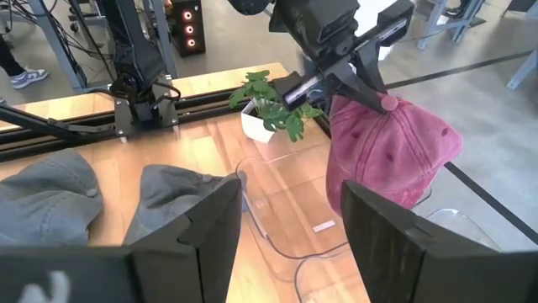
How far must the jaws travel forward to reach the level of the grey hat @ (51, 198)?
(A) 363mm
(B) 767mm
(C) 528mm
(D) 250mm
D
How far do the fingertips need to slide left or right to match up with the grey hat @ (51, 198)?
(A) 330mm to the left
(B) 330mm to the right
A
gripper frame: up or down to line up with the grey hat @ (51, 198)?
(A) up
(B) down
B
